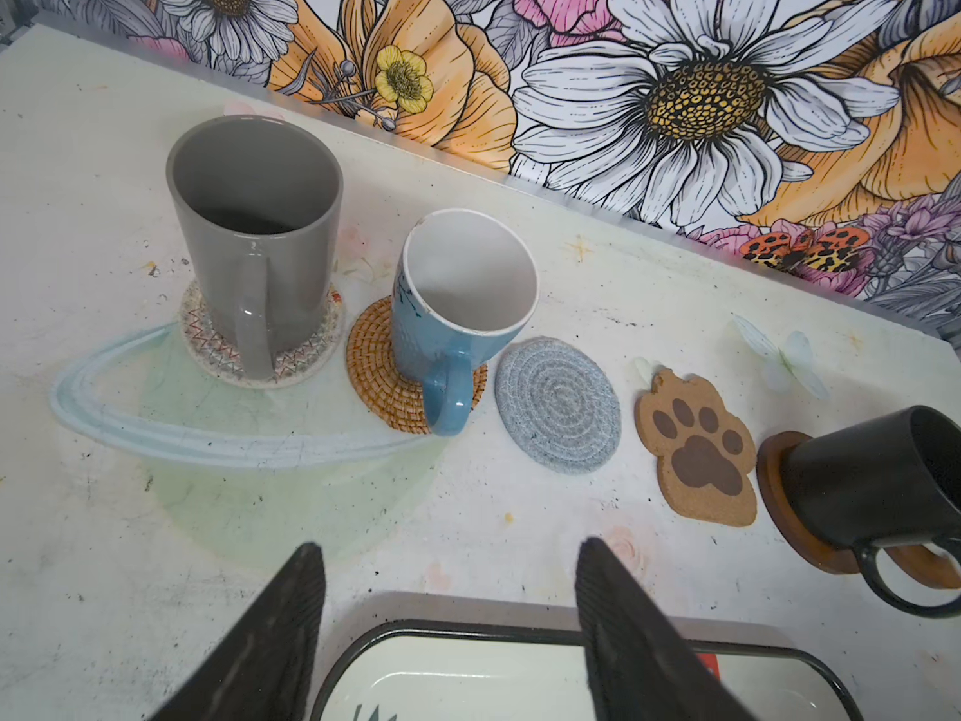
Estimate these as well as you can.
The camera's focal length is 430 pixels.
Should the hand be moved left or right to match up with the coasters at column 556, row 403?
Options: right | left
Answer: right
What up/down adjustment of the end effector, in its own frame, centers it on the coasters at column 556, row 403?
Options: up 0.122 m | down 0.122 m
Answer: down 0.122 m
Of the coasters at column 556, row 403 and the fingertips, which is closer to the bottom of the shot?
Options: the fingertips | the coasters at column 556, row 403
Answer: the fingertips
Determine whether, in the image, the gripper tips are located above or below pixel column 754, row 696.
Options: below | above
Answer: above
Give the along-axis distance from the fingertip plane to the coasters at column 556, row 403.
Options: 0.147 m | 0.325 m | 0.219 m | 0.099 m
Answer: 0.219 m
